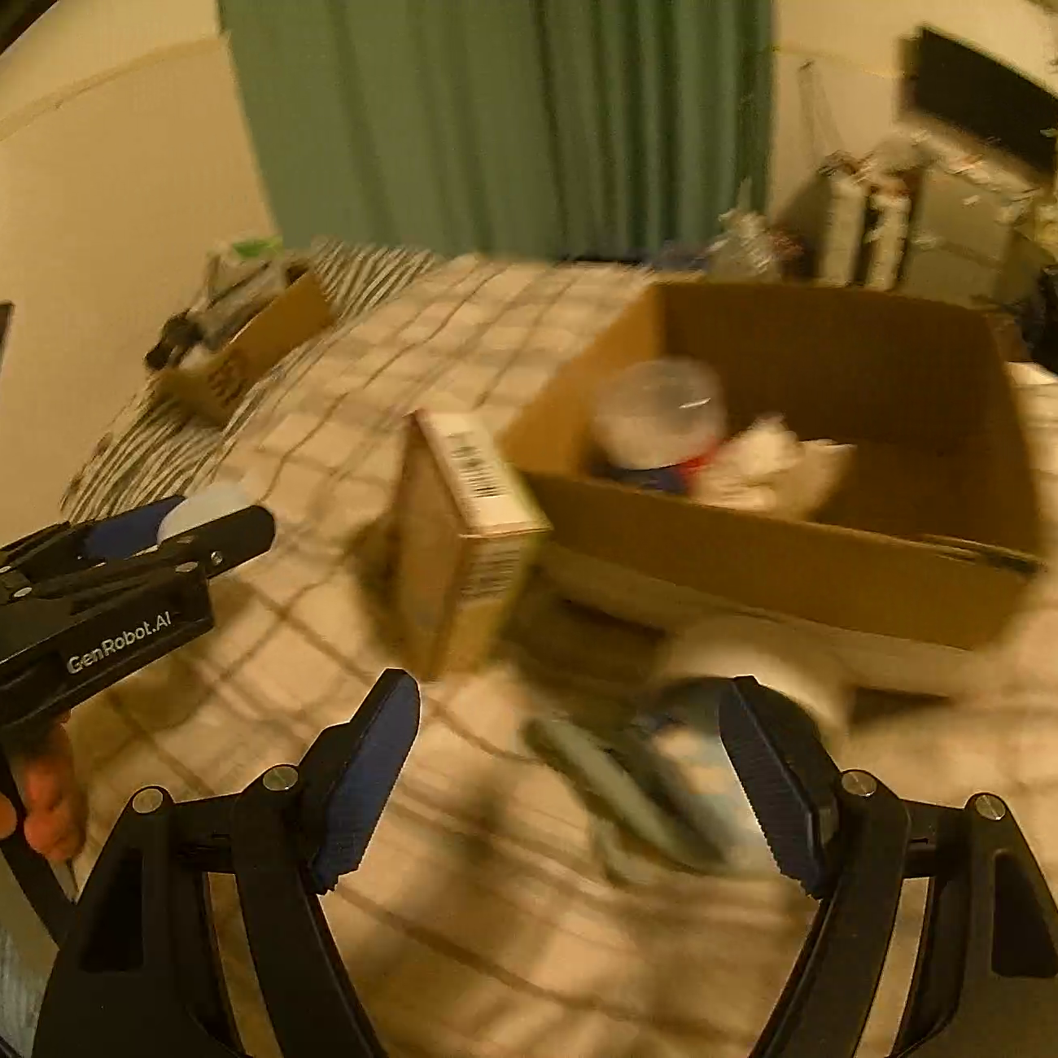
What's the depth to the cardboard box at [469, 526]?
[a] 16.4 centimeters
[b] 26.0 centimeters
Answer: [a]
